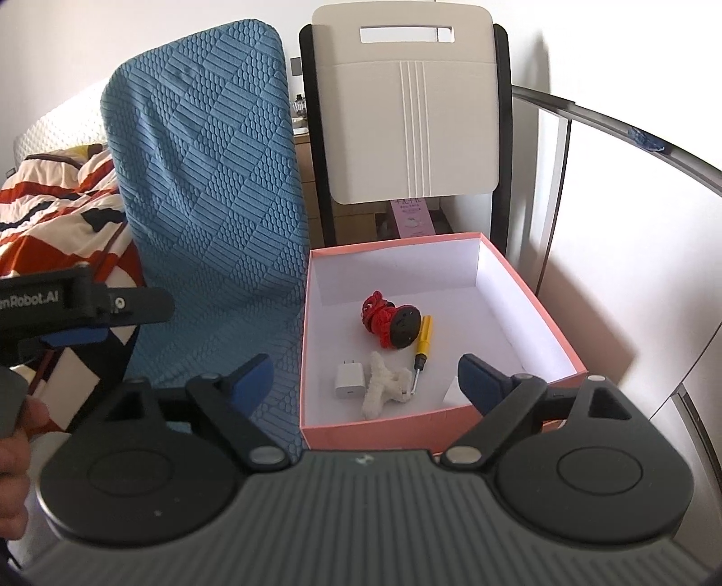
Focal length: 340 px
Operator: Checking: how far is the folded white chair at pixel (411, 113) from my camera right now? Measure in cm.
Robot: approx. 46.7cm
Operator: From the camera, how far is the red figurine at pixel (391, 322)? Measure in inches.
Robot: approx. 19.9in
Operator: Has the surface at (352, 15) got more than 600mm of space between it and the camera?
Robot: nope
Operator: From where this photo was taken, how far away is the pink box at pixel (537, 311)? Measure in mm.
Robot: approx. 432mm
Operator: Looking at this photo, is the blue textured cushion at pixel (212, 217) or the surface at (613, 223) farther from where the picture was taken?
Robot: the blue textured cushion at pixel (212, 217)
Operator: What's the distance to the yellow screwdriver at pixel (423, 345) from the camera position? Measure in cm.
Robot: approx. 53.5cm
